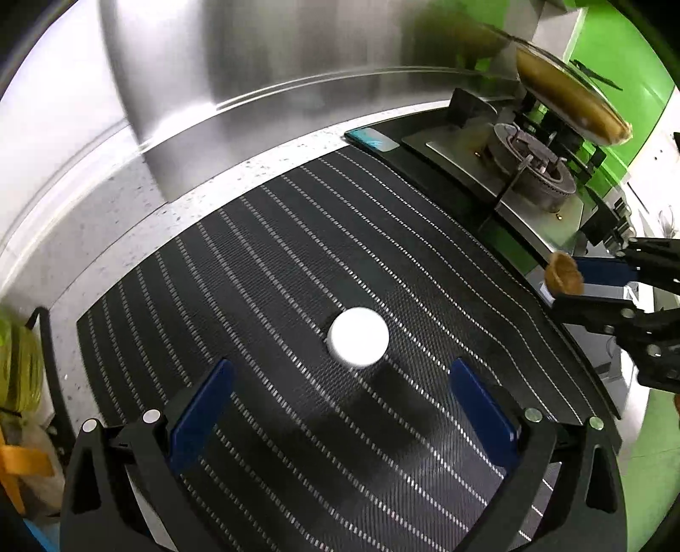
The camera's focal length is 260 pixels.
How far does the spot at (565, 239) lie from the point of view of this shot? 19.3 centimeters
The spot at (449, 283) or the spot at (315, 363): which one is nearer the camera? The spot at (315, 363)
I'd like the distance from the camera to the spot at (429, 352). 14.6 centimeters
